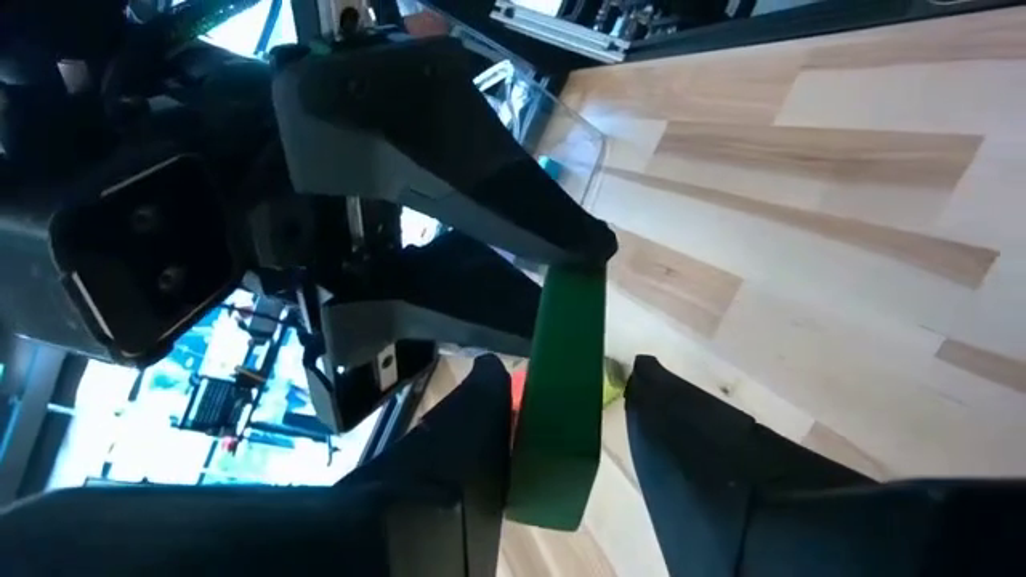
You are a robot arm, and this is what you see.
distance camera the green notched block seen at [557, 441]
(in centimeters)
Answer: ~8.7 cm
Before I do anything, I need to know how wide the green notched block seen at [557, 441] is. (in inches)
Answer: ~0.5 in
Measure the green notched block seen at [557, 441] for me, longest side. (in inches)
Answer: ~2.0 in
